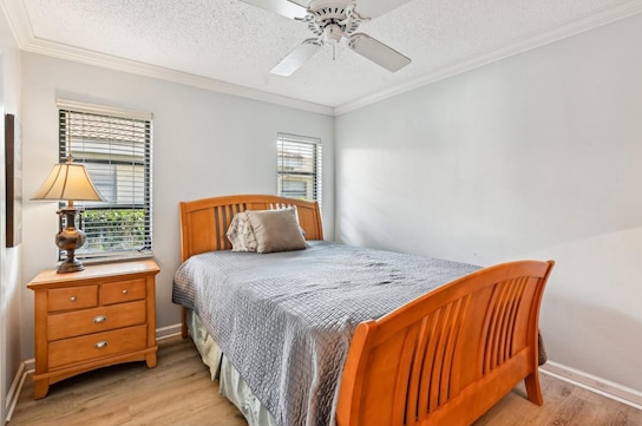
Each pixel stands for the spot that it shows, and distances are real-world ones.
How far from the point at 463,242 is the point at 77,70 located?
11.7ft

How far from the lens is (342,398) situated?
109 cm

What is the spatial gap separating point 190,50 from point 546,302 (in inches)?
132

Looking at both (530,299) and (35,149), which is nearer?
(530,299)

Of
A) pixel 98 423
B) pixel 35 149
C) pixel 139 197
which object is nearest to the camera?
pixel 98 423

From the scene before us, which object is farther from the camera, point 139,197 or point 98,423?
point 139,197

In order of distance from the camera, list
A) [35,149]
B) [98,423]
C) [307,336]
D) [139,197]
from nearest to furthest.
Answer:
[307,336], [98,423], [35,149], [139,197]

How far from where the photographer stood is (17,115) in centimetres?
214

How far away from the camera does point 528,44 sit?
2.40 m

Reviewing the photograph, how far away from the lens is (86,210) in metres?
2.59

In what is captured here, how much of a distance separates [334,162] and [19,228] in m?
3.18

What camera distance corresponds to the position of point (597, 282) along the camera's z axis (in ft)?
7.16

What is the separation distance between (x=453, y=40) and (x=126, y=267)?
3.04 metres

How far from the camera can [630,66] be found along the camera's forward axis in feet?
6.61

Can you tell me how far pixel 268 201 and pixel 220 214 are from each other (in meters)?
0.57

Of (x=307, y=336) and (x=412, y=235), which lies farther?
(x=412, y=235)

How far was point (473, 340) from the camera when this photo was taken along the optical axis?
5.16ft

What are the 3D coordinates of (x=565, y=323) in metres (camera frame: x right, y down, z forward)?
(1.73, 0.78, 2.33)

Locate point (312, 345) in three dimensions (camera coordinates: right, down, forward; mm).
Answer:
(-35, 503, 1245)

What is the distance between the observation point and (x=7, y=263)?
1.89 m

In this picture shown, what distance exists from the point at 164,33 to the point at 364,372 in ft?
8.21

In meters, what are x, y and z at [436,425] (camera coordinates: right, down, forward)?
(0.49, 0.90, 1.41)

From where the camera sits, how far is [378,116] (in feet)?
12.0
